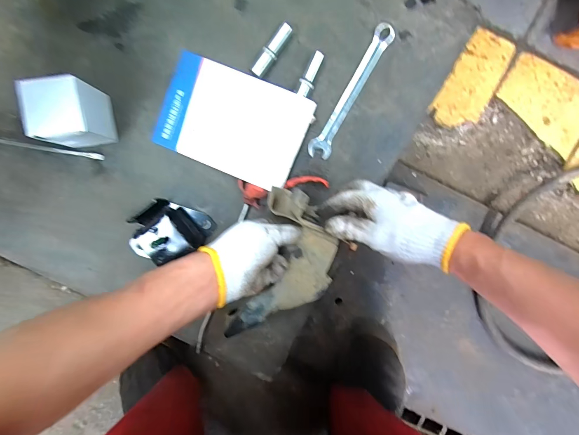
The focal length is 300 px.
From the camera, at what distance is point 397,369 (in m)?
0.461

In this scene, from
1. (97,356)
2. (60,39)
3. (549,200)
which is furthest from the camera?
(549,200)

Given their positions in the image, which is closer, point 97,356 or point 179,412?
point 97,356

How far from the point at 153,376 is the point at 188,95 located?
412 millimetres

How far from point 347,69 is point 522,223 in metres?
0.390

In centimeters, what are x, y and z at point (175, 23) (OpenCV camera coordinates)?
(-16.4, -27.8, 43.2)

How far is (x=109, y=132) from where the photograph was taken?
0.427 metres

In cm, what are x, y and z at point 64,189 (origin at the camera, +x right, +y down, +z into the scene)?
(-33.2, -4.1, 44.6)

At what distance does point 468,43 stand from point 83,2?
0.552 metres

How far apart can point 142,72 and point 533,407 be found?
83.0cm

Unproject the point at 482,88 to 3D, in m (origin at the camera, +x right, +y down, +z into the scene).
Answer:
(0.291, -0.194, 0.453)

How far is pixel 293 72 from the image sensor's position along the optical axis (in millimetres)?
433

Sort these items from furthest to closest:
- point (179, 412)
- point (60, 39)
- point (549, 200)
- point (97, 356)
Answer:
point (549, 200) > point (60, 39) > point (179, 412) > point (97, 356)

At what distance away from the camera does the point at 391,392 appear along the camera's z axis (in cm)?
45.6

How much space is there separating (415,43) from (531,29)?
7.27 inches

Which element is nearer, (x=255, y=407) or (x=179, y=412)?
(x=179, y=412)

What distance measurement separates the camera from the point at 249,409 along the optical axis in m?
0.505

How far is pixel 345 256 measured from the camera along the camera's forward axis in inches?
18.80

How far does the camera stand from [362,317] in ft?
1.625

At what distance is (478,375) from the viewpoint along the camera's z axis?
512 millimetres

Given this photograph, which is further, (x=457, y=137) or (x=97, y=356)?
(x=457, y=137)

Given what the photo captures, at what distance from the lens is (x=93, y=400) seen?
20.27 inches

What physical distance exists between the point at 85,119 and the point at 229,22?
0.236m
